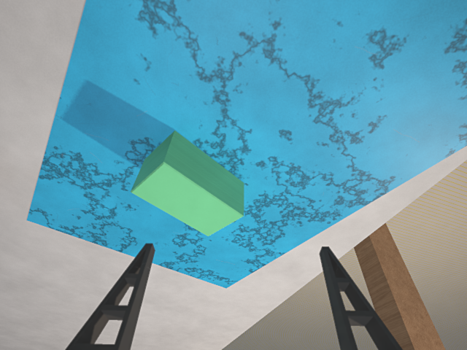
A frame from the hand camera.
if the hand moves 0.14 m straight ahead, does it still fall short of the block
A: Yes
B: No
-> B
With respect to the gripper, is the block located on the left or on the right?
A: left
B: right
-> A
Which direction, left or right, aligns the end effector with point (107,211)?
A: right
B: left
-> B
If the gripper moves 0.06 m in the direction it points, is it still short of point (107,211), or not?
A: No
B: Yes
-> B
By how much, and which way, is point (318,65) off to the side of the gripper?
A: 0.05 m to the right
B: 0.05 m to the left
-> A
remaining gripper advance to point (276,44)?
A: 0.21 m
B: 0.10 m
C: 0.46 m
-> B
